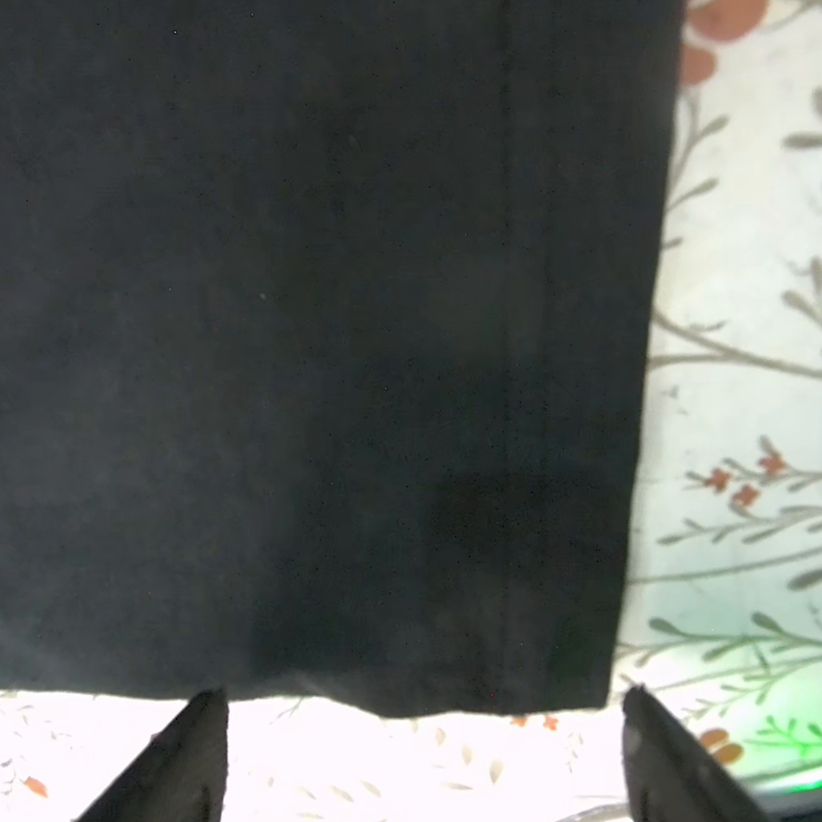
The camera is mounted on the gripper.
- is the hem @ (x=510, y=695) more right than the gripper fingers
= Yep.
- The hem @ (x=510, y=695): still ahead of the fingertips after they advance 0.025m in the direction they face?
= Nope.
